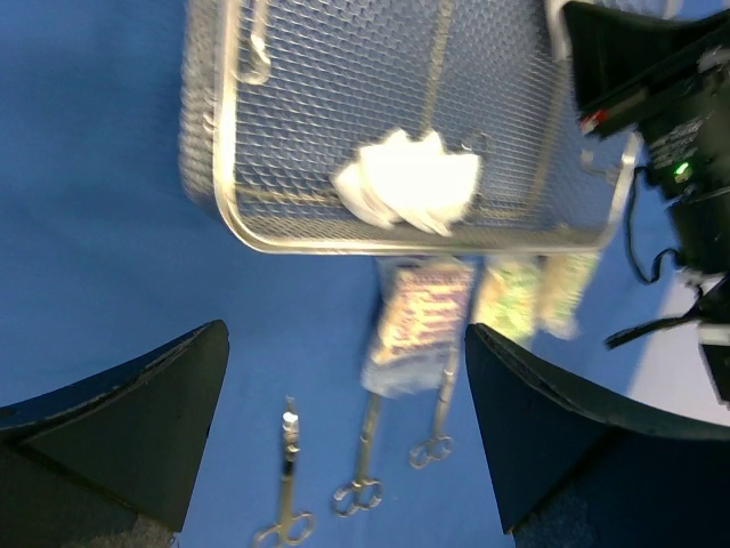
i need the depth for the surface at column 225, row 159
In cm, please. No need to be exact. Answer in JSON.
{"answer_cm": 17}
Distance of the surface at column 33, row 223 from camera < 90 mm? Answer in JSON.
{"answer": false}
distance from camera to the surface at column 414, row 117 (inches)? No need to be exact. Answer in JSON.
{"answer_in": 12}
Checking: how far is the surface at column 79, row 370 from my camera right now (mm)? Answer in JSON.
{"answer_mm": 224}
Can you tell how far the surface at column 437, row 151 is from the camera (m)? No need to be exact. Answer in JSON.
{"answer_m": 0.31}
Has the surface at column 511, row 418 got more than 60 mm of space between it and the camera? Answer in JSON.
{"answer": true}
